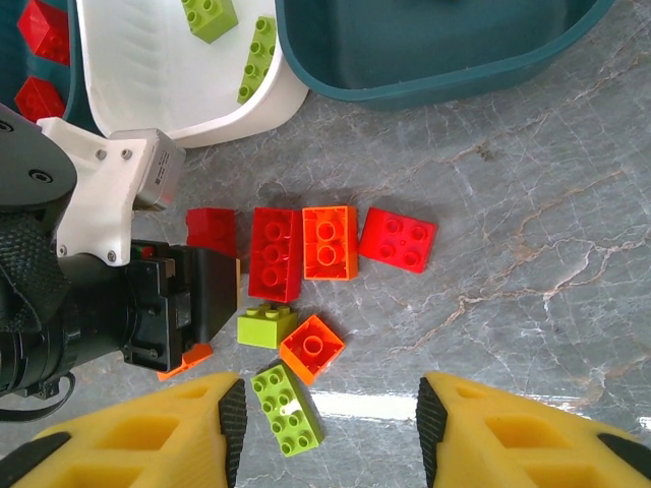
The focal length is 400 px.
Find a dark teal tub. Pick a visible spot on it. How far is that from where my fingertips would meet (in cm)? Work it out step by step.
Where the fingertips would meet: at (331, 390), depth ~ 9.3 cm
Dark teal tub: at (382, 55), depth ~ 26.1 cm
Ahead = object depth - fingertip depth = 26.1 - 9.3 = 16.8 cm
Right of the fingertips ~ 3.5 cm
Down from the fingertips ~ -15.8 cm
Distance = sqrt(ahead**2 + right**2 + down**2) = sqrt(16.8**2 + 3.5**2 + (-15.8)**2) = 23.3 cm
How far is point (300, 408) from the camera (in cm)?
28.5
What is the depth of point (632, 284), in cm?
21.5
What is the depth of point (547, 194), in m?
0.23
